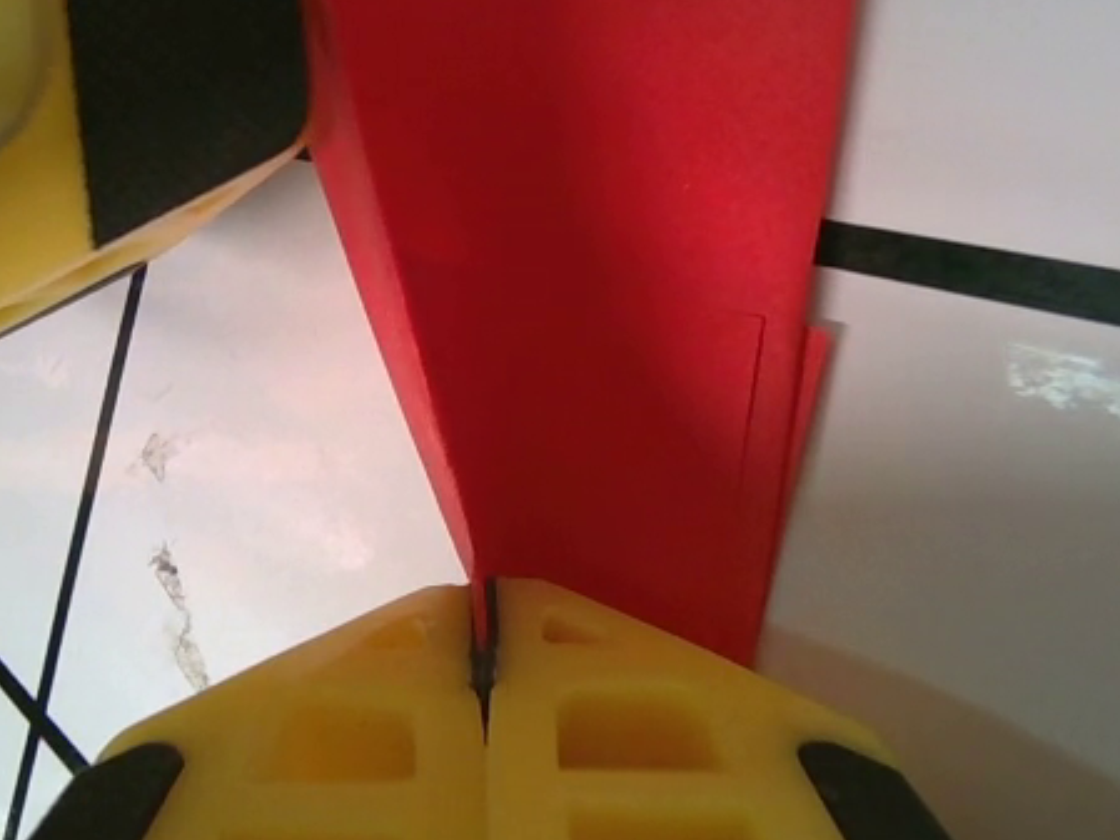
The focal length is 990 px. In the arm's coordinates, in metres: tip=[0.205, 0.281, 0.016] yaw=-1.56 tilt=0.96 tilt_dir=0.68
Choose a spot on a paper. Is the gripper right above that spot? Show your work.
Paper: at (617, 118)
Going straight down, the gripper lands at: (537, 632)
Offset right in the picture ~ 0.018 m
Offset up in the picture ~ 0.048 m
Picture right, in the arm's axes = (cos(yaw), sin(yaw)) = (cos(-1.56), sin(-1.56)) = (0.011, -1.000)
Picture up, in the arm's axes = (-sin(yaw), cos(yaw)) = (1.000, 0.011)
Move = offset right * picture right + offset up * picture up = 0.018 * (0.011, -1.000) + 0.048 * (1.000, 0.011) = (0.048, -0.017) m
Target = tip + move = (0.205, 0.281) + (0.048, -0.017) = (0.253, 0.264) m
Length of the move = sqrt(0.048**2 + (-0.017)**2) = 0.051 m
Lined up (within 0.02 m)? 0.051 >= 0.02, so no
